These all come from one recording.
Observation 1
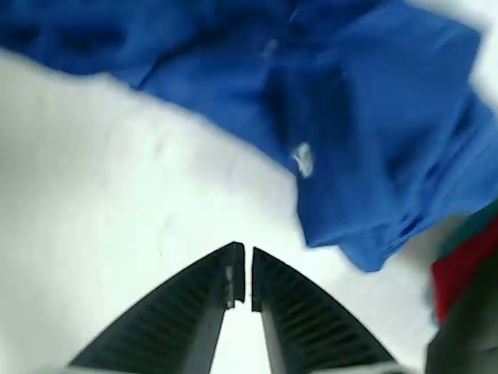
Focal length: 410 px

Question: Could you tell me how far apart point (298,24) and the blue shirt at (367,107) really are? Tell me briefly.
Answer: Around 4.5 cm, point to point.

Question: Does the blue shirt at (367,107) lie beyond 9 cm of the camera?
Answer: yep

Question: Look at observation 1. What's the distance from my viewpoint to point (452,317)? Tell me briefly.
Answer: Close to 18.4 cm.

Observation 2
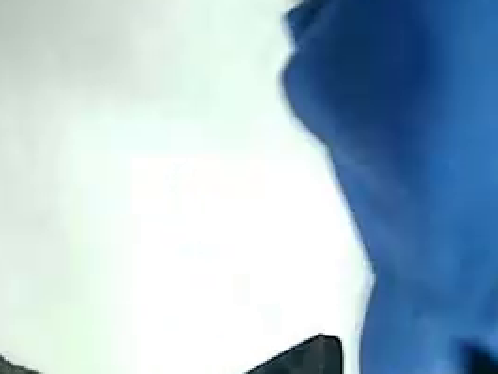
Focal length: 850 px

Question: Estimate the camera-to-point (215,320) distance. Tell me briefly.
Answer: 17.8 cm.

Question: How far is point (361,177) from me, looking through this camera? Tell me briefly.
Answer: Estimated at 13.6 cm.

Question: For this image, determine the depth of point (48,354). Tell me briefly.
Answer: Approximately 20.7 cm.

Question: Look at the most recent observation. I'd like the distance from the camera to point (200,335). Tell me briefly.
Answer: About 18.2 cm.

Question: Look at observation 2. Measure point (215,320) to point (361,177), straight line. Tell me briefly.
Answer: Around 5.7 cm, point to point.

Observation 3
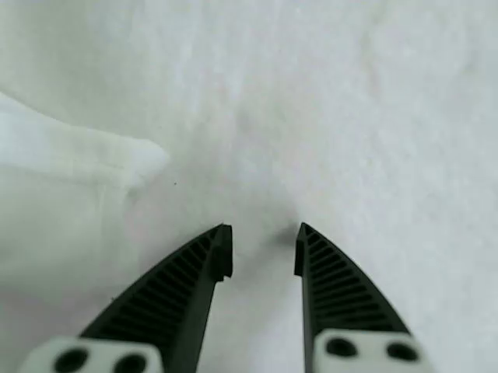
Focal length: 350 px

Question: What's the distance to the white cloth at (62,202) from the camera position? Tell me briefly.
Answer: Somewhere near 14.2 cm.

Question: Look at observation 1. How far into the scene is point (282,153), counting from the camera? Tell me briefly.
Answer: About 18.9 cm.

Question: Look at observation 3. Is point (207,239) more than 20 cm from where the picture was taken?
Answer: nope

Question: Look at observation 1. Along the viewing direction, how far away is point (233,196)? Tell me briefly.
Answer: Point (233,196) sits about 21.2 cm away.

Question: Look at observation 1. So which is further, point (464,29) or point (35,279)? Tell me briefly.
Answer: Point (35,279).

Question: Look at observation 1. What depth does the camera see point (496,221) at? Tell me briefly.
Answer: Roughly 19.3 cm.

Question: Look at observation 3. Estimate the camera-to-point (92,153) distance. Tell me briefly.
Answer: 13.9 cm from the camera.

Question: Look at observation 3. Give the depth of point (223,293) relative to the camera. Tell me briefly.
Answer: Estimated at 13.9 cm.

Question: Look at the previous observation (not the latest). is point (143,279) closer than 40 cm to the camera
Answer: yep

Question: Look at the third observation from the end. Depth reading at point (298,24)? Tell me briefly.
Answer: I'd estimate 17.4 cm.

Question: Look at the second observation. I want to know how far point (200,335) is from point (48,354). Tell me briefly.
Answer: My estimate is 4.5 cm.

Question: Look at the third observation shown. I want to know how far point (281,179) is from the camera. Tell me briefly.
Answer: Looks like 13.2 cm.

